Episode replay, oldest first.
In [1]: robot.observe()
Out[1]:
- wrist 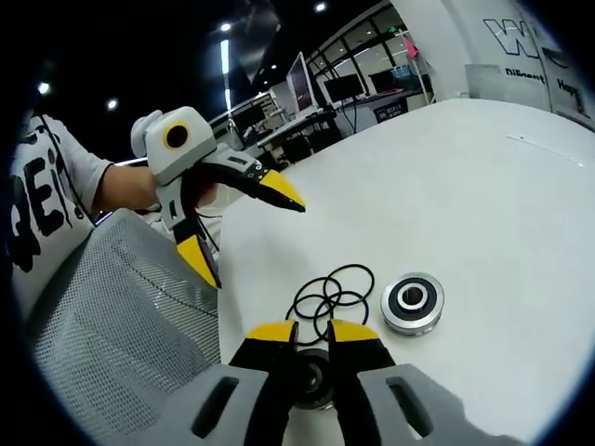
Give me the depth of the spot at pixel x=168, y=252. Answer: about 23.1 cm
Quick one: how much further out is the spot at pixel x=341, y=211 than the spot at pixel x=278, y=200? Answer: about 7.6 cm
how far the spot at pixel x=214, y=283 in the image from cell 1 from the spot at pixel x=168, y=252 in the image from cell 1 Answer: about 16.0 cm
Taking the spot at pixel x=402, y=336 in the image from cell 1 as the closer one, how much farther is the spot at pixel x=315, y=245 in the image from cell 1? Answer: about 11.6 cm
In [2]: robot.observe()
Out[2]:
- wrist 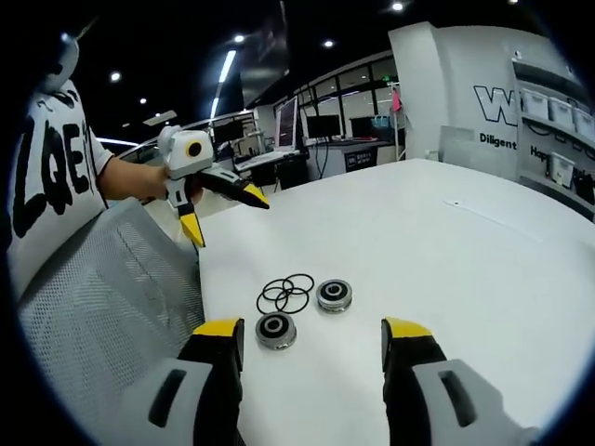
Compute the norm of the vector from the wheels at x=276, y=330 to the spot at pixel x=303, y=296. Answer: about 7.1 cm
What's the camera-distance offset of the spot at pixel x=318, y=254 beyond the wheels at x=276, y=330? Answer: about 14.3 cm
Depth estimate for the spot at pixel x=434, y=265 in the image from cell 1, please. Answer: about 12.9 cm
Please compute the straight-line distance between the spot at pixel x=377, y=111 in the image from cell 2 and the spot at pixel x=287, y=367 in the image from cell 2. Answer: about 397.4 cm
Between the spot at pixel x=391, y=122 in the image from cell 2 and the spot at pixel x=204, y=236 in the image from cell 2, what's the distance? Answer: about 261.5 cm
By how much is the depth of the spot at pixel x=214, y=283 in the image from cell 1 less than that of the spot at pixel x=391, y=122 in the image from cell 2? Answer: 201.7 cm
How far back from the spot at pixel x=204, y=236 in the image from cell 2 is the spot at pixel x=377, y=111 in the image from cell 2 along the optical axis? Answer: about 261.2 cm
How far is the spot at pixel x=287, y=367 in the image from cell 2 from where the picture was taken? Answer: about 15.4 cm
